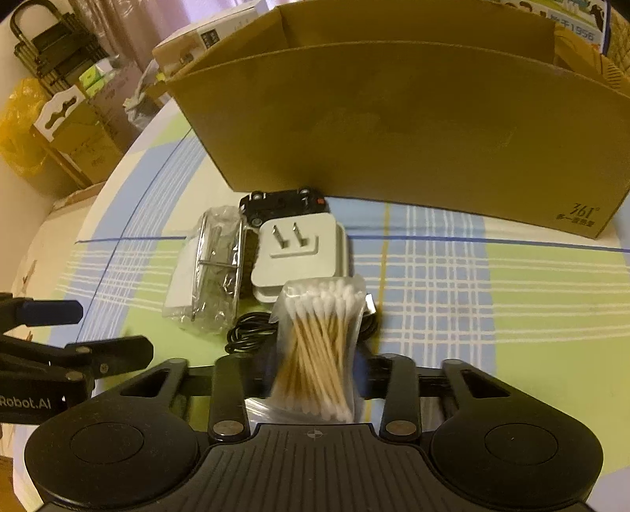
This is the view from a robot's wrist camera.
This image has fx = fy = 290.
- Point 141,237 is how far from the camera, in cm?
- The depth is 27.1 centimeters.
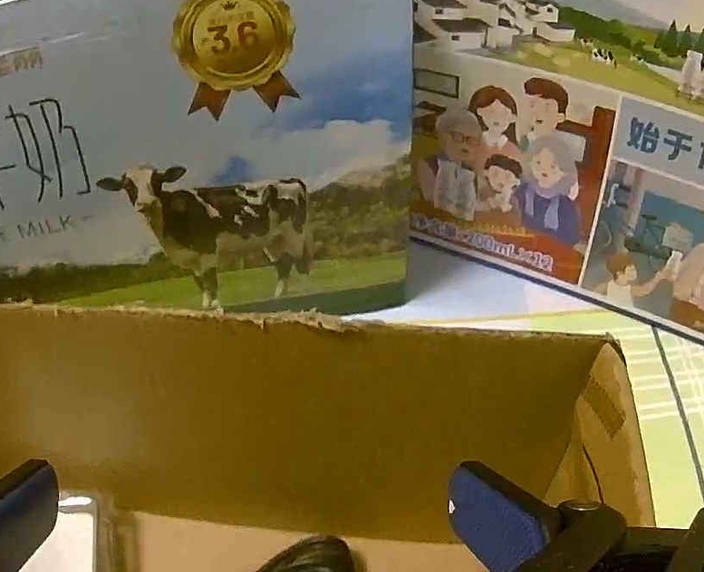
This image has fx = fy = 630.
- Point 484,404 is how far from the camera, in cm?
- The depth is 17.6 centimeters.
